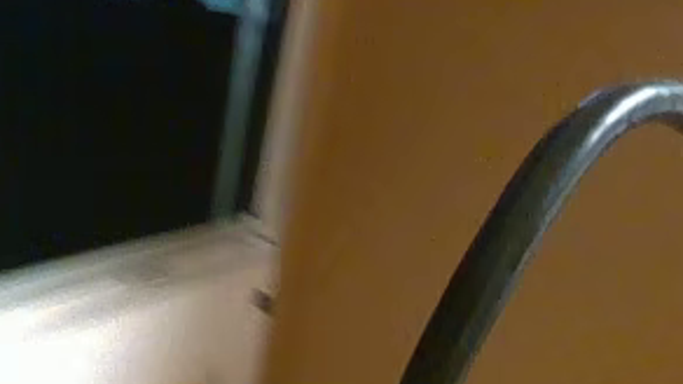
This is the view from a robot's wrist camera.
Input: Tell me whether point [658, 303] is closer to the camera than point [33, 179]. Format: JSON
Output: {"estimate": false}
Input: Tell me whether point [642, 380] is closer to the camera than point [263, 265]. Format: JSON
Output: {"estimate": true}
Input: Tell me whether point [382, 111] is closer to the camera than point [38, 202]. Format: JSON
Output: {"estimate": false}
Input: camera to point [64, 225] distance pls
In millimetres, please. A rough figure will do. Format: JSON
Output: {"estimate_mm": 648}
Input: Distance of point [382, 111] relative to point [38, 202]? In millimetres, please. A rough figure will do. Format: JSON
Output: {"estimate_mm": 359}
